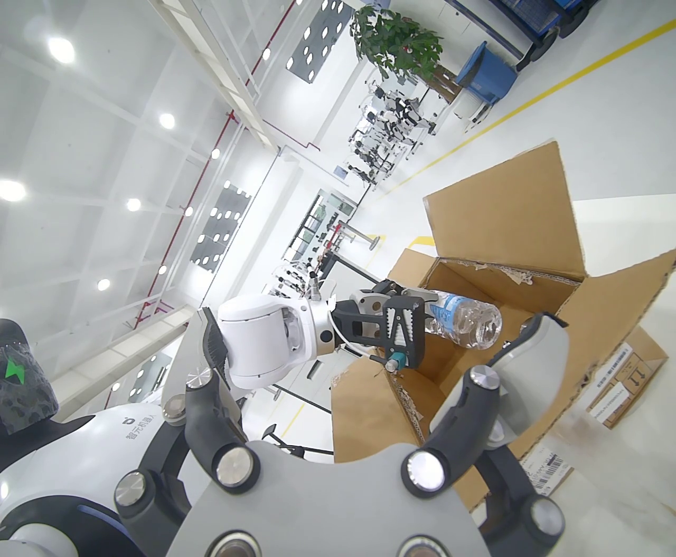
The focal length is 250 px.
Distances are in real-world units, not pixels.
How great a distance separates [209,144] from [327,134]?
2265mm

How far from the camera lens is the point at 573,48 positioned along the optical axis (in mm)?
1752

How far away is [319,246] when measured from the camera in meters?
5.227

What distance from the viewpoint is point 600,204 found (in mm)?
403

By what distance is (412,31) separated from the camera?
275.1cm

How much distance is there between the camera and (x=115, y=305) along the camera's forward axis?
443.0 centimetres

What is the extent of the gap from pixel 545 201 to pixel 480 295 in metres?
0.317

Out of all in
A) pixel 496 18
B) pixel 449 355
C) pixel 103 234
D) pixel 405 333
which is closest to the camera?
pixel 405 333

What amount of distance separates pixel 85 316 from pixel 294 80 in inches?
215.37

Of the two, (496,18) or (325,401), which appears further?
(496,18)

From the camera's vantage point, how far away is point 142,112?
321.8 cm

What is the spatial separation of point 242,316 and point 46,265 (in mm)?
4424

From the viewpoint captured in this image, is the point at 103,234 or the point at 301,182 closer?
the point at 103,234

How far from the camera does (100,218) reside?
3438 millimetres

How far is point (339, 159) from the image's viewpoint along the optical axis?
5080 millimetres

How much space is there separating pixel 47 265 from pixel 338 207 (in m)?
4.526

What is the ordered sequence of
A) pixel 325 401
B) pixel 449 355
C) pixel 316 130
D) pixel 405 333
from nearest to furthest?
pixel 405 333
pixel 449 355
pixel 325 401
pixel 316 130

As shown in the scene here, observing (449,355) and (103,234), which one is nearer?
(449,355)

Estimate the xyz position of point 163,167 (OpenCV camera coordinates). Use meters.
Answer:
(-2.684, -1.840, 4.007)

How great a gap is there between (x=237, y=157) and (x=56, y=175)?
10.143ft

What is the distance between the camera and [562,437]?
0.294 metres

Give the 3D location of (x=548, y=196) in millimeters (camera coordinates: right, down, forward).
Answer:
(206, -81, 227)

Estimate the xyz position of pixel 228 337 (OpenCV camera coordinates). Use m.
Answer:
(-0.113, 0.063, 0.286)
